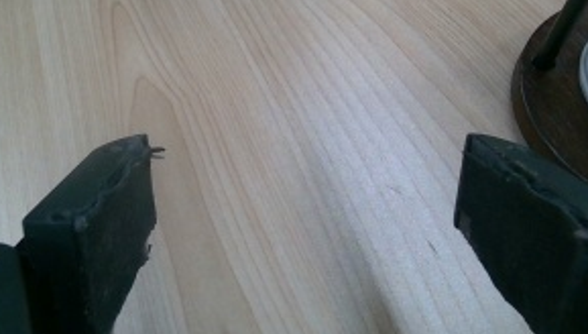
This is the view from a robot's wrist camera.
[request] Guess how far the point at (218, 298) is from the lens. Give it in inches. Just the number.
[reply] 6.4
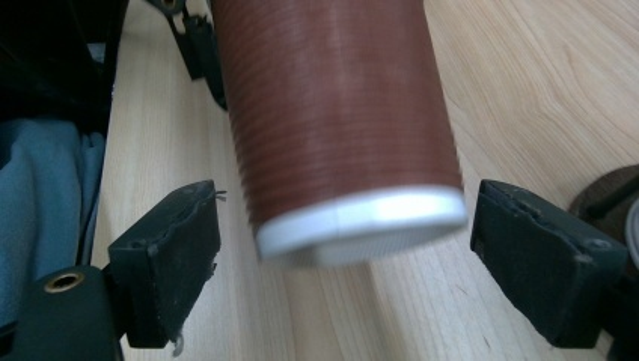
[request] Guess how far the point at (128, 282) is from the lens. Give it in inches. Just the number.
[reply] 2.5
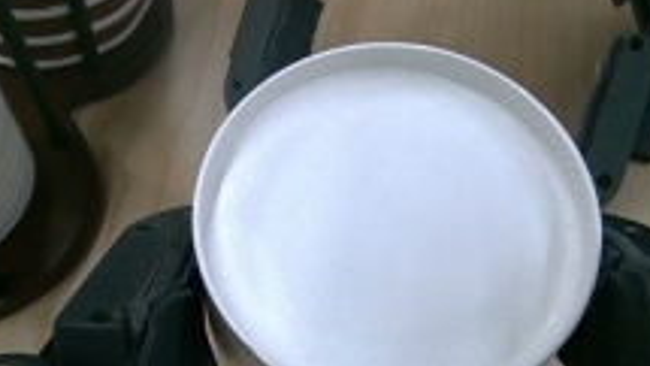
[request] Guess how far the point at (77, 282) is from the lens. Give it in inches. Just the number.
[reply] 9.7
